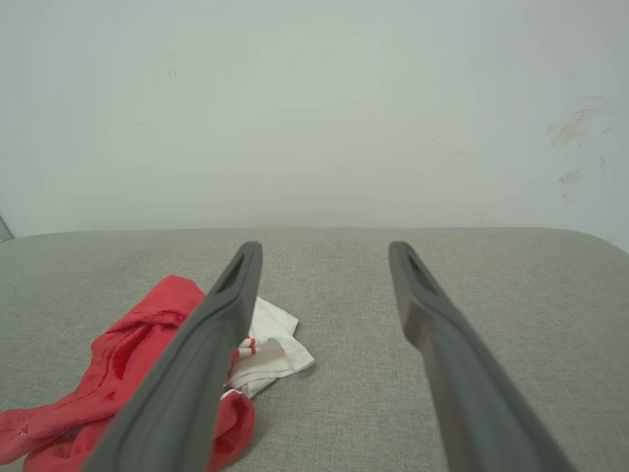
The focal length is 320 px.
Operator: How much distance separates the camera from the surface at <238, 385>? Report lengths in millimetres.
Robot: About 257 mm.
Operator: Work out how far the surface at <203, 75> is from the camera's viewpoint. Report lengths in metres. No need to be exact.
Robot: Depth: 0.60 m.
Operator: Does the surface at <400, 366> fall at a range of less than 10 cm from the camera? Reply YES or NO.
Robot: NO
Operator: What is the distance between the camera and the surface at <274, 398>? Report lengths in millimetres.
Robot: I'd say 258 mm.
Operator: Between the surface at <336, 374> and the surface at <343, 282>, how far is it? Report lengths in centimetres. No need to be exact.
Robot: Looks like 12 cm.
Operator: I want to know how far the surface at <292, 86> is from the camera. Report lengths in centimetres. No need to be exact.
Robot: It's roughly 58 cm from the lens.
